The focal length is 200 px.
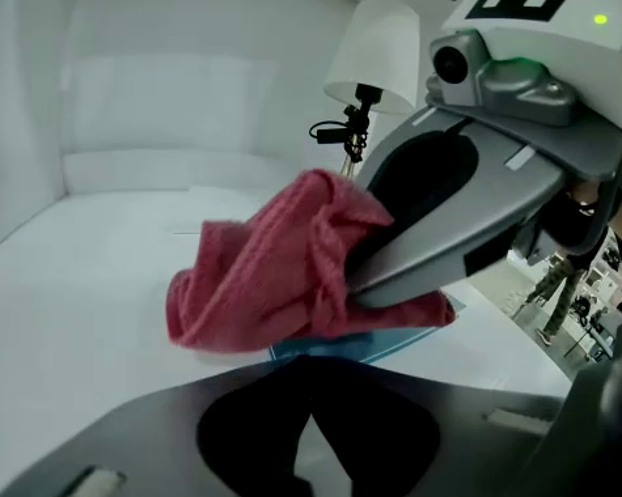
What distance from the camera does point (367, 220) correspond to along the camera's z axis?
0.304ft

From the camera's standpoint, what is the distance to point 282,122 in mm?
382

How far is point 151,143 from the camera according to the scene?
296 mm

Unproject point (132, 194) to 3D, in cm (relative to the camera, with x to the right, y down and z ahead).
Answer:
(-32.3, -10.5, 28.3)

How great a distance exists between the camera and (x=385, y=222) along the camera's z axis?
0.318ft

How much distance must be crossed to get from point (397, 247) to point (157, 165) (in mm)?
423

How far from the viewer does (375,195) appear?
0.12 metres

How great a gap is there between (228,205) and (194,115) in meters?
0.21

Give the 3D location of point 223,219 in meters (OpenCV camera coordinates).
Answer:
(-0.113, -0.039, 0.243)

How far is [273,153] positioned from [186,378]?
1.407 feet

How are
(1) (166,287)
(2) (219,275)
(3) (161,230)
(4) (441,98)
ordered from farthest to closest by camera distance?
1. (3) (161,230)
2. (1) (166,287)
3. (4) (441,98)
4. (2) (219,275)

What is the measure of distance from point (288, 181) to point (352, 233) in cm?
37.6

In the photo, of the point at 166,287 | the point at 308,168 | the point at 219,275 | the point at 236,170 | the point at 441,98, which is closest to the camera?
the point at 219,275

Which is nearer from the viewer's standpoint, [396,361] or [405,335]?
[396,361]

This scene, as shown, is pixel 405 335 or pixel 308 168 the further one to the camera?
pixel 308 168

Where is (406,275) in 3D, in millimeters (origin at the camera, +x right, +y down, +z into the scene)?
(44, 12, 85)

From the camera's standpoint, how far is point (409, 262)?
0.272 feet

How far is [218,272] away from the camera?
0.07m

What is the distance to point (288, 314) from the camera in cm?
7.8

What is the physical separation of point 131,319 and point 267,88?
438 mm

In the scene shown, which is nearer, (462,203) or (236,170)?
(462,203)

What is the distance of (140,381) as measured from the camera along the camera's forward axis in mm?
69

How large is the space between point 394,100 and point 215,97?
0.32 m
